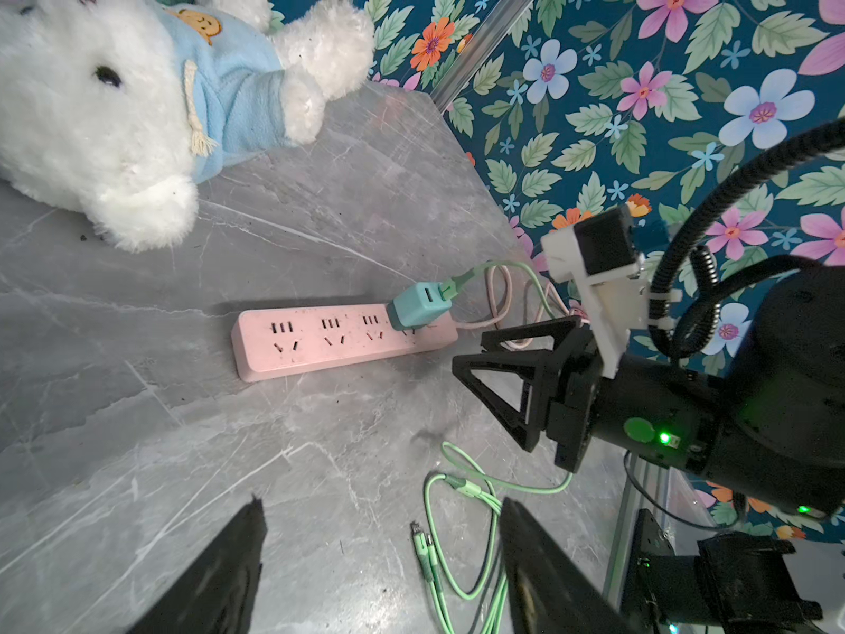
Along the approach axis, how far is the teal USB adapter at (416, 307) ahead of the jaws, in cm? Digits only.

21.6

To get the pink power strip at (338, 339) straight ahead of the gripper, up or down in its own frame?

down

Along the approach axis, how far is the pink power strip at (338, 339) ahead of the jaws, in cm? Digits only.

18.9

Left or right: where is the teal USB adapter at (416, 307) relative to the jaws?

right

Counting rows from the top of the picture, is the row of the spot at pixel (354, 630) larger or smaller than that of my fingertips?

larger

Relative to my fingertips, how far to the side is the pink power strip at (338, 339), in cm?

left 4.1

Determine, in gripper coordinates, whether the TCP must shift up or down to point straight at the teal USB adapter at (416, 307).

down

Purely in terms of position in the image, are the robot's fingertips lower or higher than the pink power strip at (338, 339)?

lower

